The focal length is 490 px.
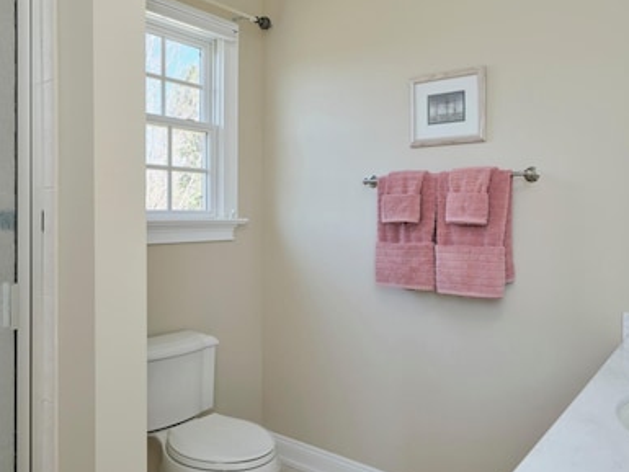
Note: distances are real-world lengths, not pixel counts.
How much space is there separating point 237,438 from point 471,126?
1534mm

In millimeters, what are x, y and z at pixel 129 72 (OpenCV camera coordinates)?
(-493, -445, 1377)

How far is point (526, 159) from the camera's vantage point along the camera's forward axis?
1.82 m

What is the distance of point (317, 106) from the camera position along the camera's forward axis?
98.9 inches

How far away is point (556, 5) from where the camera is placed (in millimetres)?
1724

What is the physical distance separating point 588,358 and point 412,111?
1.21 metres

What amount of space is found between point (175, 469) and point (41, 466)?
1.60 ft

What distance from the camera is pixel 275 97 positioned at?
2.71m

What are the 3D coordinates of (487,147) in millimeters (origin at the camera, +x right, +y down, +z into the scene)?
(706, -359, 1926)

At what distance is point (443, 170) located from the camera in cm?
205

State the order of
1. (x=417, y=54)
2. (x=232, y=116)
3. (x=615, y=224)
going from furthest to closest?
(x=232, y=116) → (x=417, y=54) → (x=615, y=224)

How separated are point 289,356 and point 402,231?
1.02 meters

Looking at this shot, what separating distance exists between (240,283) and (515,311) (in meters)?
1.43

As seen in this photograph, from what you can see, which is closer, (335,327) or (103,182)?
(103,182)

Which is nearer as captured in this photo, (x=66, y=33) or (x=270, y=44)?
(x=66, y=33)

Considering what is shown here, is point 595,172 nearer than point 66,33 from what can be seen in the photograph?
No

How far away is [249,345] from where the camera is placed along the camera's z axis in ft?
8.98

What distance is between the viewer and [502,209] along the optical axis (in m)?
1.82

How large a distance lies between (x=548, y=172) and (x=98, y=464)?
5.59 feet

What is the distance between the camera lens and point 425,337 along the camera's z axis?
2135mm

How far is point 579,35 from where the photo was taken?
1676 mm

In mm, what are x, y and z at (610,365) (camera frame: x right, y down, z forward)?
(853, 371, 1354)

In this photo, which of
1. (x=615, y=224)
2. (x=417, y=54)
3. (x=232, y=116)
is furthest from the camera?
(x=232, y=116)
